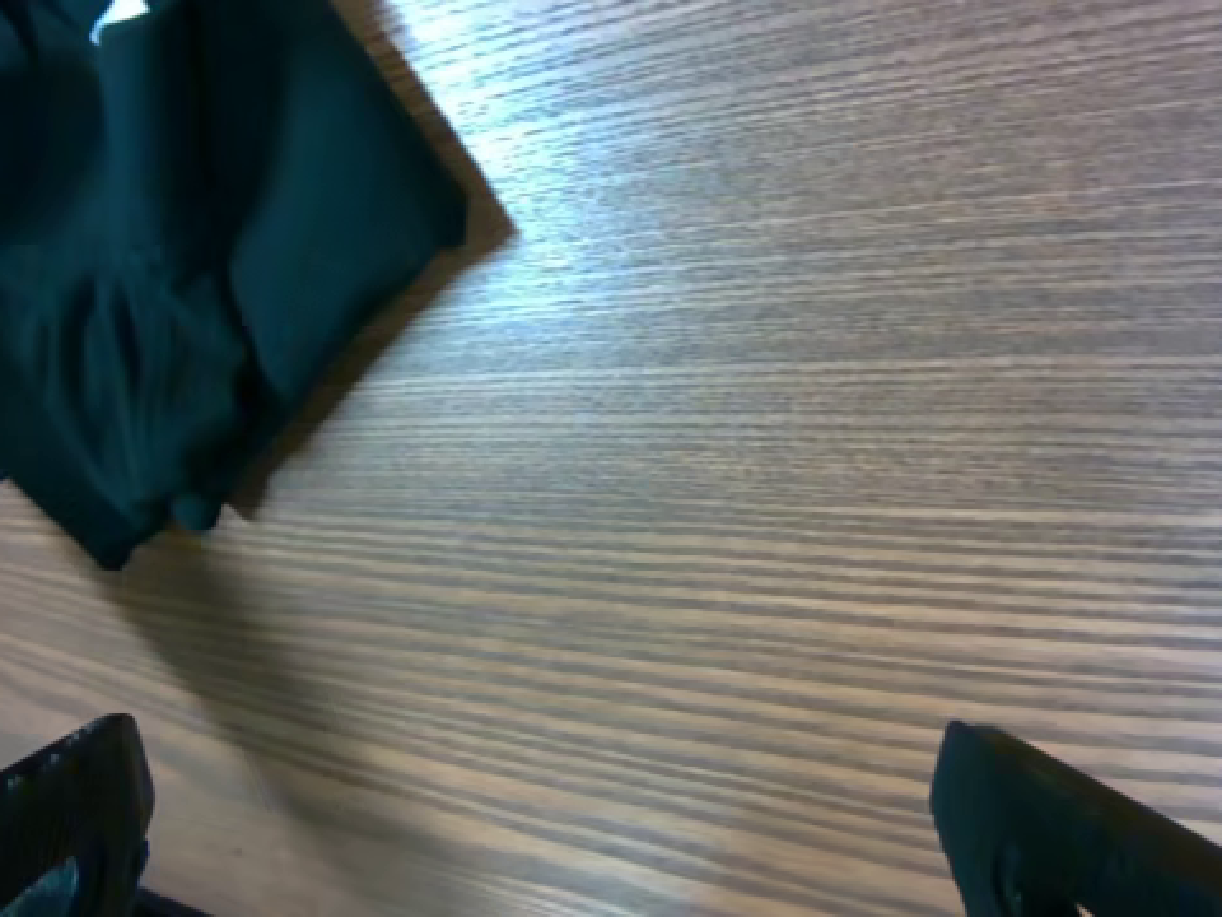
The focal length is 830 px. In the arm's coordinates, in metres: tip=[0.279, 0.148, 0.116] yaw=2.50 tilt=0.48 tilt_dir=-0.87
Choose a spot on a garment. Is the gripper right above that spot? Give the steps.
Garment: at (156, 199)
Spot straight below the gripper: (798, 452)
Gap right in the image ≈ -0.201 m
Gap up in the image ≈ 0.057 m
Image right, in the arm's axes = (cos(yaw), sin(yaw)) = (cos(2.50), sin(2.50)) = (-0.801, 0.598)
Image up, in the arm's axes = (-sin(yaw), cos(yaw)) = (-0.598, -0.801)
Move = gap right × image right + gap up × image up = -0.201 × (-0.801, 0.598) + 0.057 × (-0.598, -0.801) = (0.127, -0.166) m
New position = tip + move = (0.279, 0.148) + (0.127, -0.166) = (0.406, -0.018) m
Distance to move = √(0.127² + (-0.166)²) = 0.209 m
Lined up (within 0.02 m)? 0.209 ≥ 0.02, so no
